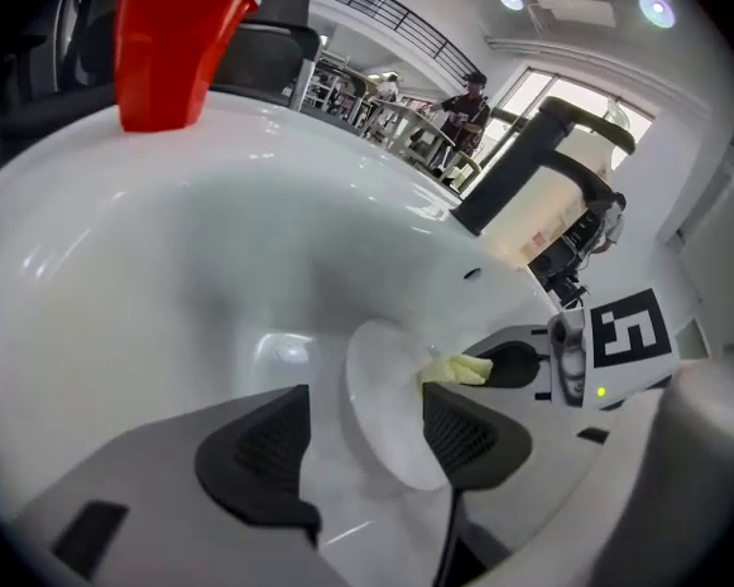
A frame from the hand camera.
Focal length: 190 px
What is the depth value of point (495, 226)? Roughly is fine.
approximately 24 centimetres
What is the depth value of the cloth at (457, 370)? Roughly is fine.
approximately 16 centimetres
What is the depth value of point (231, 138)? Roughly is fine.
approximately 8 centimetres
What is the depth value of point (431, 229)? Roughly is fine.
approximately 15 centimetres
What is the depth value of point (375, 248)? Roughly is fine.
approximately 15 centimetres
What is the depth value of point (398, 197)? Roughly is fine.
approximately 14 centimetres
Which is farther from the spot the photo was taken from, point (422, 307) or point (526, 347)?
point (422, 307)
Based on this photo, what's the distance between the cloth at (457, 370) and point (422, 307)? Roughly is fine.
approximately 8 centimetres
